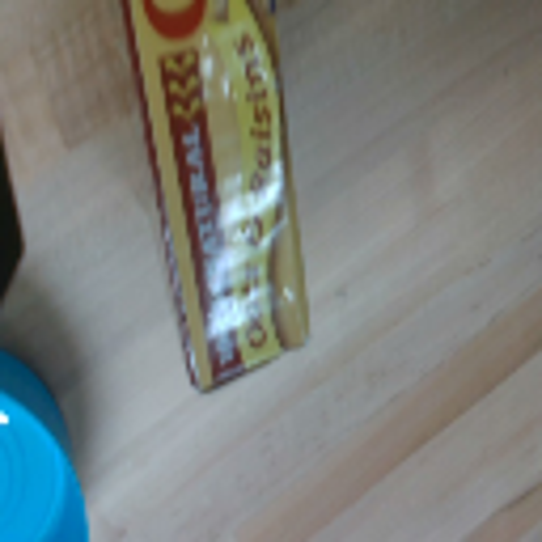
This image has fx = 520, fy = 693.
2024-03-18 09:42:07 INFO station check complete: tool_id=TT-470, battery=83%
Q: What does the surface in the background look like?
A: It looks like pale wood with visible grain.
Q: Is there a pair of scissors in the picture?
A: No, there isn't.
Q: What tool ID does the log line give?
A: TT-470
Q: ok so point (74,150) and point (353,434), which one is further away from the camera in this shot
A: point (353,434)
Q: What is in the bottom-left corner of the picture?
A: It is a bright blue, rounded object that is partly cut off by the edge of the picture.
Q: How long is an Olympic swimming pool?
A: An Olympic swimming pool is 50 metres long.
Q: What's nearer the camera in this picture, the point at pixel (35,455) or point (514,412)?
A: the point at pixel (35,455)
